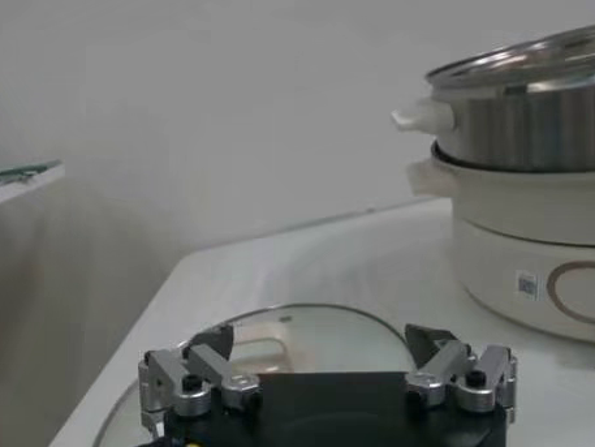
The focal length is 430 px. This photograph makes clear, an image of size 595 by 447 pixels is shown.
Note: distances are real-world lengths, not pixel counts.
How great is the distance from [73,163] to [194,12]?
329mm

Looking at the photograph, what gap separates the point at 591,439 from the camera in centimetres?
26.4

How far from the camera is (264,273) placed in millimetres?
612

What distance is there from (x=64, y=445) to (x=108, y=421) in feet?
0.13

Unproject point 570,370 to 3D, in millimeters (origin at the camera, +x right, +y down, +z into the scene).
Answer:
(206, 111, 317)

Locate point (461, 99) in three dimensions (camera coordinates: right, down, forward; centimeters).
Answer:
(12.9, -9.7, 33.7)

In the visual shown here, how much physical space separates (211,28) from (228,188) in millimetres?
251

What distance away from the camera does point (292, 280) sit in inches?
22.43

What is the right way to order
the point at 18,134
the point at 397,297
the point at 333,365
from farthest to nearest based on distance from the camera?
the point at 18,134 → the point at 397,297 → the point at 333,365

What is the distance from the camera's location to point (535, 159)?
0.984 feet

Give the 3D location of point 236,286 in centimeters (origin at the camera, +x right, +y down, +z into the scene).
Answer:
(-8.5, 8.7, 59.1)

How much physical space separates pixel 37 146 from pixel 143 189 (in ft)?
0.64

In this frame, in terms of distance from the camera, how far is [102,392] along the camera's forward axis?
43.7 centimetres

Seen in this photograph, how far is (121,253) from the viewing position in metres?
0.79

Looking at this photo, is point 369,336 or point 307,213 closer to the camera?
point 369,336

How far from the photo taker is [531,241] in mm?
331

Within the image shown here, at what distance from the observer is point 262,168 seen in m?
0.72

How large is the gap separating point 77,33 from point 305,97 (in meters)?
0.37

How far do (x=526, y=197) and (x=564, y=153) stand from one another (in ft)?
0.14

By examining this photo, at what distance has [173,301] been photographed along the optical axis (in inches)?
23.38

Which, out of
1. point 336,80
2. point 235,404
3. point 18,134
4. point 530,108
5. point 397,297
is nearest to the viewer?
point 235,404

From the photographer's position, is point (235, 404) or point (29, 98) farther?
point (29, 98)
